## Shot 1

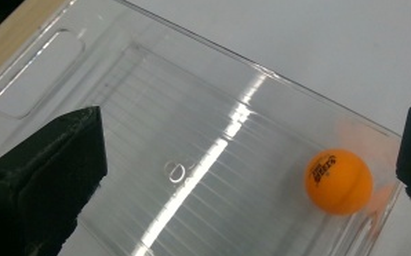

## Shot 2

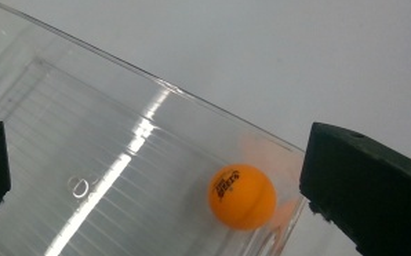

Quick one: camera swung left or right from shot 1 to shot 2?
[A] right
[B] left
A

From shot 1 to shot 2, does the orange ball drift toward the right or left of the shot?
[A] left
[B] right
A

